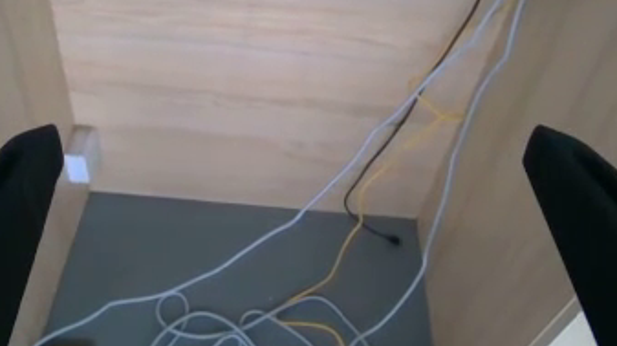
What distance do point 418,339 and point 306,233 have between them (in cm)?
31.1

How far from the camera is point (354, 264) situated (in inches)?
51.15

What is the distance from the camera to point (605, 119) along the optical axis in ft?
2.41

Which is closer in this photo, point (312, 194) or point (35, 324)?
point (35, 324)

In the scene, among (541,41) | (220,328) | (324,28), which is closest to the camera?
(541,41)

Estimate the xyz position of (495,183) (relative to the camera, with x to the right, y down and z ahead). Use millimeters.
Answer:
(297, 19, 1005)

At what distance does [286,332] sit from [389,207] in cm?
36.6

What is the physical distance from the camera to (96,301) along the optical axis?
117.9cm

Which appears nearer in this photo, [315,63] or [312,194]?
[315,63]

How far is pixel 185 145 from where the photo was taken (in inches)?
48.39

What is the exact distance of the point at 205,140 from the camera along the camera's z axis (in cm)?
121.9

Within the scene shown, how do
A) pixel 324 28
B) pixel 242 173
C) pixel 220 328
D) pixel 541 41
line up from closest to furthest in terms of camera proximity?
pixel 541 41, pixel 324 28, pixel 220 328, pixel 242 173

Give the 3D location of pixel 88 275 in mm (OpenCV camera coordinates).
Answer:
(-443, 210, 1211)

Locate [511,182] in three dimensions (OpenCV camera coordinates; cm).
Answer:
(30.4, 1.5, 94.9)

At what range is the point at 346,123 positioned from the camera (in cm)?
118.1

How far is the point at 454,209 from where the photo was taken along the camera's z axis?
3.798 ft

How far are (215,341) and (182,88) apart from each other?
1.577 feet

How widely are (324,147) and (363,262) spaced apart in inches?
10.40

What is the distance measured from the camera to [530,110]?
35.89 inches

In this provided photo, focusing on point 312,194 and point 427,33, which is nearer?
point 427,33

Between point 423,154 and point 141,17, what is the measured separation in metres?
0.60

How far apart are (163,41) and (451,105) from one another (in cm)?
52.8

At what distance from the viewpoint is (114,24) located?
101.2 centimetres
